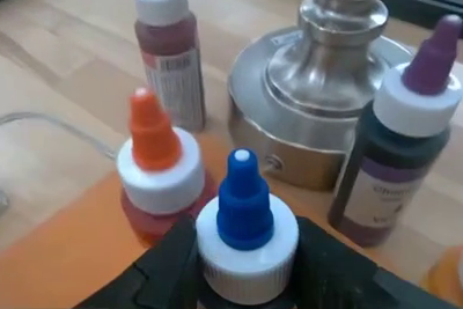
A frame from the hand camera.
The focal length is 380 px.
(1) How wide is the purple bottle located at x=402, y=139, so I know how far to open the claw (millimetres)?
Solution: 33 mm
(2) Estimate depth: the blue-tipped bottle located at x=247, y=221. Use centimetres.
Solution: 9 cm
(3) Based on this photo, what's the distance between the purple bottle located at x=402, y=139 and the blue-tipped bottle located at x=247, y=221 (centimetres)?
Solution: 9 cm
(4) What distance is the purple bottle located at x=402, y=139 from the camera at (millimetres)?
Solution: 142 mm
